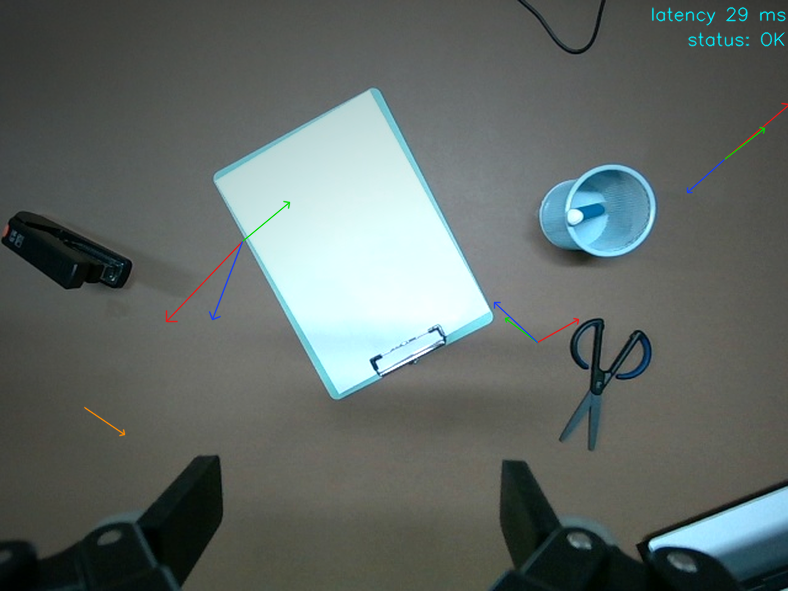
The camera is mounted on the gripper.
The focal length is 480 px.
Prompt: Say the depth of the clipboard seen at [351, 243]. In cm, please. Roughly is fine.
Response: About 57 cm

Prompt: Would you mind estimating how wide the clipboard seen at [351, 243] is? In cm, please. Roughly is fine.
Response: About 22 cm

